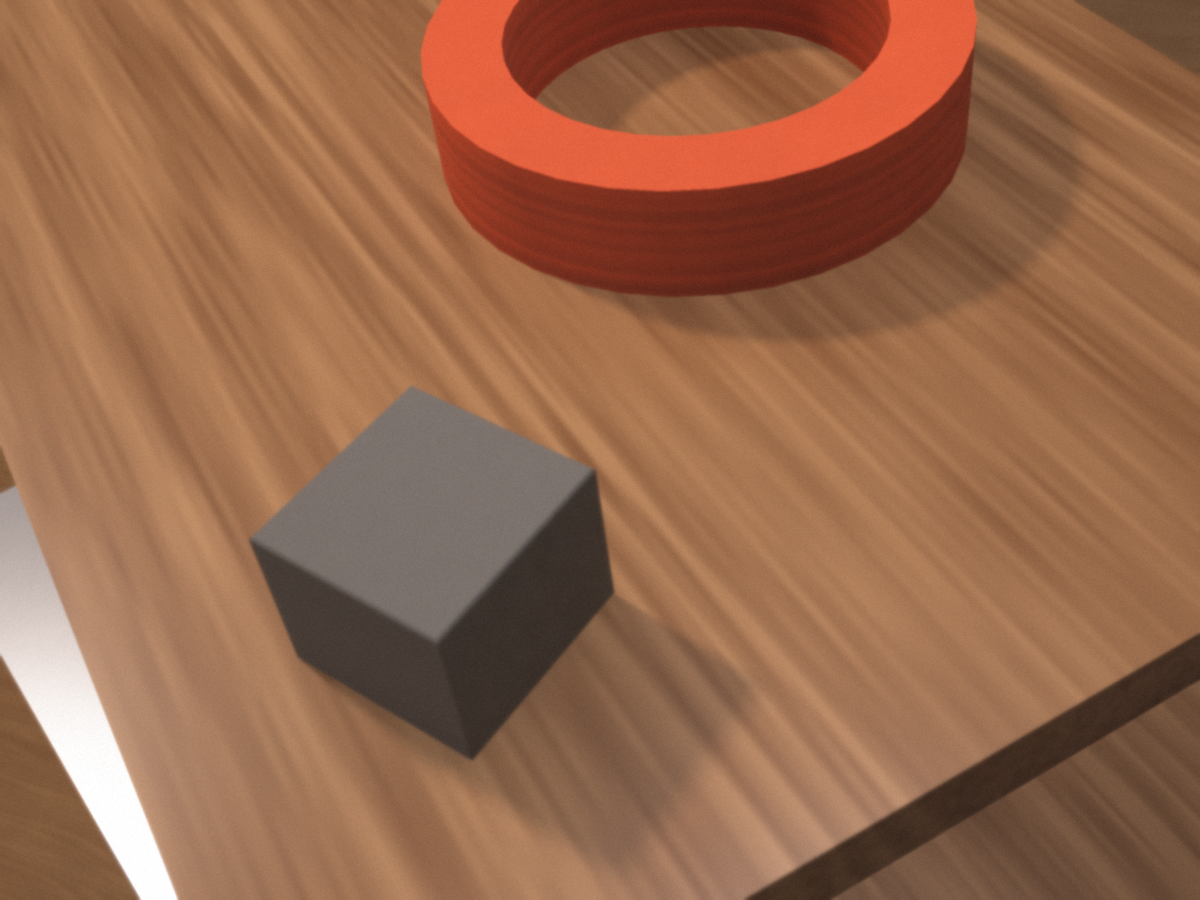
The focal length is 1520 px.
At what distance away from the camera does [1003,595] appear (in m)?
0.224

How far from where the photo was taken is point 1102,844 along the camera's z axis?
13.30 inches

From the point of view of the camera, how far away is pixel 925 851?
34.1 cm

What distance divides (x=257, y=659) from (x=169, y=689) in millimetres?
14

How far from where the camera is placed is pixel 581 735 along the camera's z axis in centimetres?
21.5

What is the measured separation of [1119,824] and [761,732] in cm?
16.5

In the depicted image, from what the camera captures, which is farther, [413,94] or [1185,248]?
[413,94]

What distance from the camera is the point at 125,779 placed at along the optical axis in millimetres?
552

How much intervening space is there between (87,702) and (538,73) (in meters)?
0.358

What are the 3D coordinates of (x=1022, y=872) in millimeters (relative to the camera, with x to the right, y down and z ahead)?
(93, 93, 335)

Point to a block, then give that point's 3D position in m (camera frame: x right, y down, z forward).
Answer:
(439, 567), at (-0.021, 0.016, 0.202)

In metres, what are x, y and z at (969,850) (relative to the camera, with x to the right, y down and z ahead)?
(0.083, 0.090, 0.340)

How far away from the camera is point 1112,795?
13.62 inches

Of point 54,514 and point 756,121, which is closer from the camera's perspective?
point 54,514

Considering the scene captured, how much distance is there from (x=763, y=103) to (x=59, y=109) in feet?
0.522

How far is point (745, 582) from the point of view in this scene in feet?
0.758

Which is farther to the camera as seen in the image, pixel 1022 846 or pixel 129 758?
pixel 1022 846

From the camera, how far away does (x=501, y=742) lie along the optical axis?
0.216 meters
